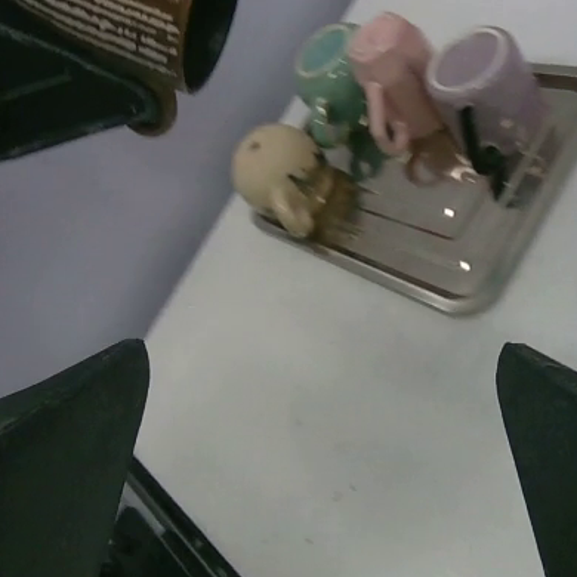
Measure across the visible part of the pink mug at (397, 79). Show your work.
Actual size ≈ 12.2 cm
Edge pixels: (379, 15), (414, 138)
Size in pixels = sqrt((414 - 379)^2 + (138 - 15)^2) = 128 px
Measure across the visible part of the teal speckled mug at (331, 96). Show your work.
Actual size ≈ 12.5 cm
Edge pixels: (323, 29), (337, 145)
Size in pixels = sqrt((337 - 323)^2 + (145 - 29)^2) = 117 px
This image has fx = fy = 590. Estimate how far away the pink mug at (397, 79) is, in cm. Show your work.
Depth = focal length * actual size / size in pixels = 590 * 12.2 / 128 = 56.2 cm
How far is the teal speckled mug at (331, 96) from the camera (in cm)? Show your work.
Depth = focal length * actual size / size in pixels = 590 * 12.5 / 117 = 63.0 cm
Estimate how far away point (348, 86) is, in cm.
61.0
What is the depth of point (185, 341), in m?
0.69
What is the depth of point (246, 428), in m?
0.58
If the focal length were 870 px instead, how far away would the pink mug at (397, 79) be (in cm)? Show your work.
Depth = focal length * actual size / size in pixels = 870 * 12.2 / 128 = 82.9 cm
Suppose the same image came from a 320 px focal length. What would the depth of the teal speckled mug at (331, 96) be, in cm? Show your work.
Depth = focal length * actual size / size in pixels = 320 * 12.5 / 117 = 34.2 cm
